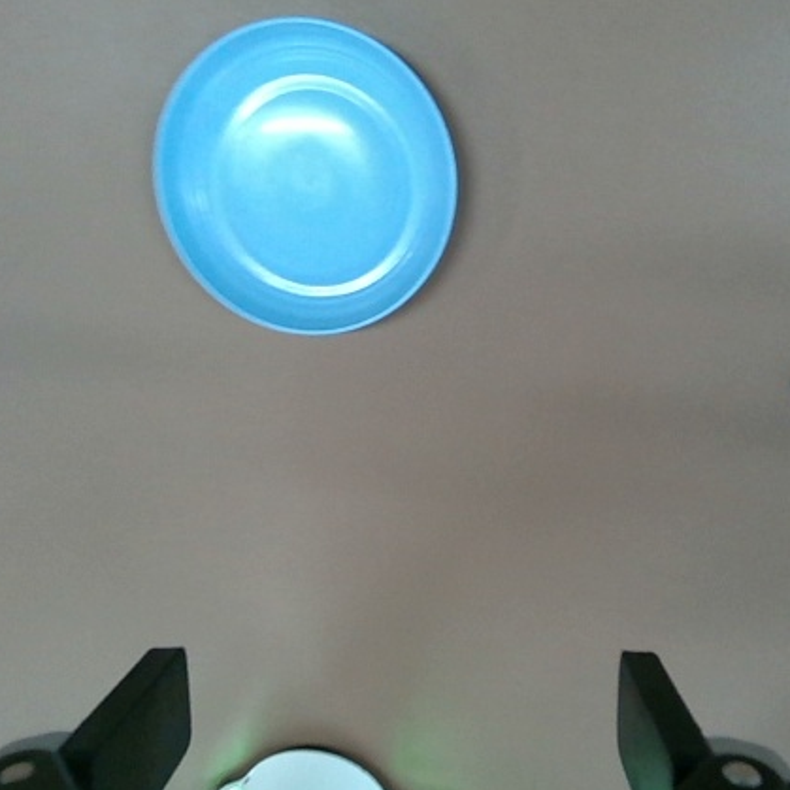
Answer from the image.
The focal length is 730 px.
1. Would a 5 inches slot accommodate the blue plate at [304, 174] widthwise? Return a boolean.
False
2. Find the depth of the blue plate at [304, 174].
19.4 inches
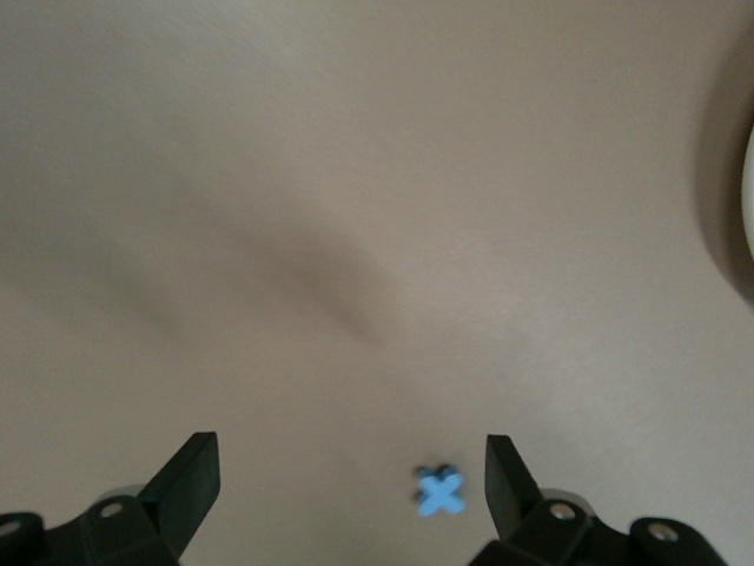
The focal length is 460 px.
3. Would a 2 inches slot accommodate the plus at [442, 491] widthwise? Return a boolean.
True
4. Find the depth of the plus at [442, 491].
9.6 inches
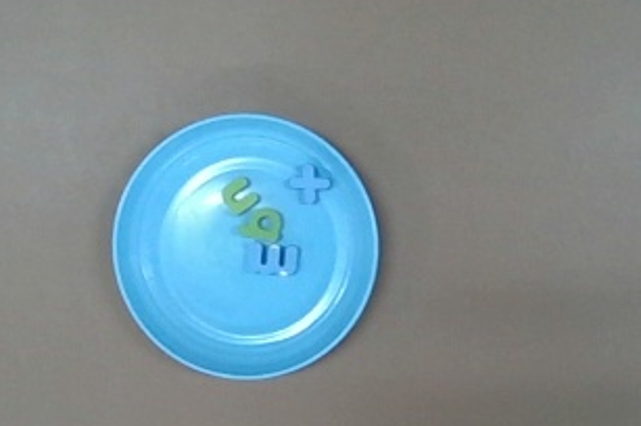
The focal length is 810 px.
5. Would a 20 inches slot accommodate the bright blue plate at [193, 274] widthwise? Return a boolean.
True
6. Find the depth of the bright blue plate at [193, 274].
24.9 inches
